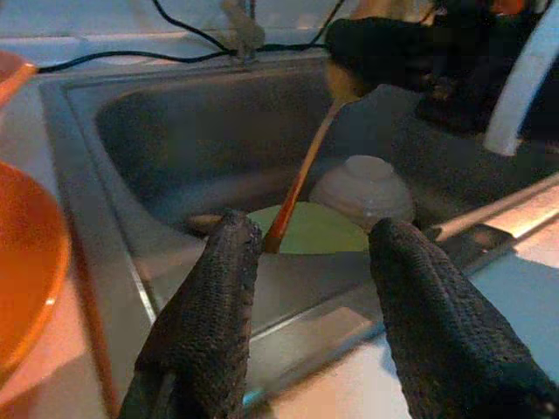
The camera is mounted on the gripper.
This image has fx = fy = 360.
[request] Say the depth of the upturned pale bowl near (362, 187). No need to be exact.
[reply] 48 cm
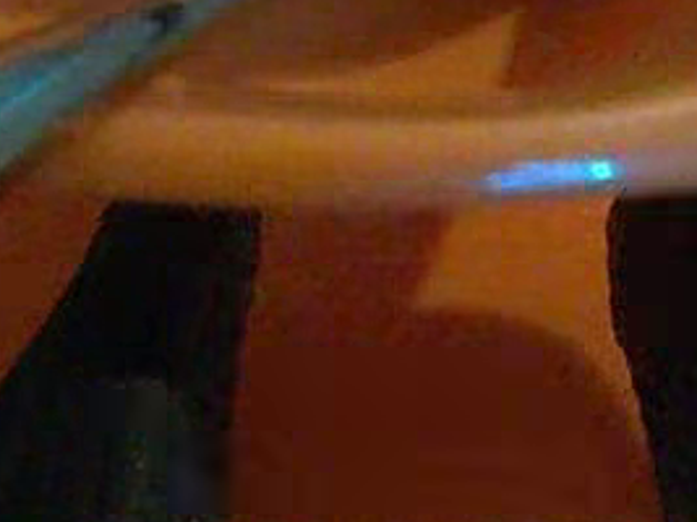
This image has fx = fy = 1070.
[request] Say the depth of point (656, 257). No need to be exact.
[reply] 9 cm
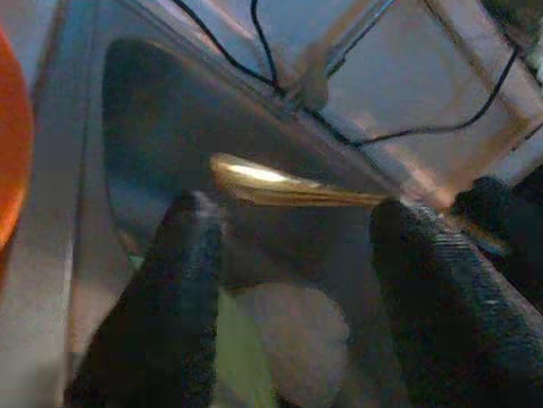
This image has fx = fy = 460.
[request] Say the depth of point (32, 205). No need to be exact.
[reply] 14 cm
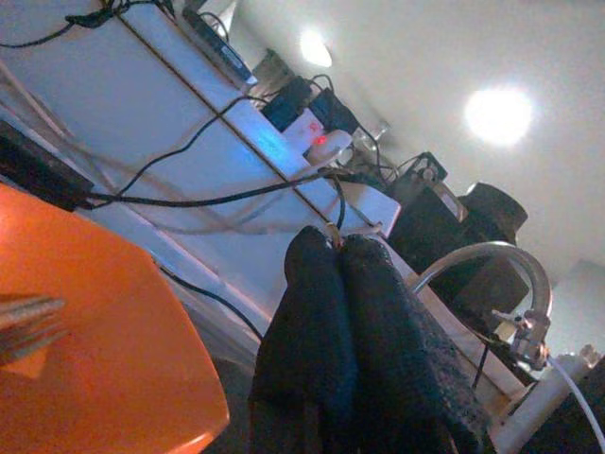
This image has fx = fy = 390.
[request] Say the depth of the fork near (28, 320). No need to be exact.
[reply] 21 cm
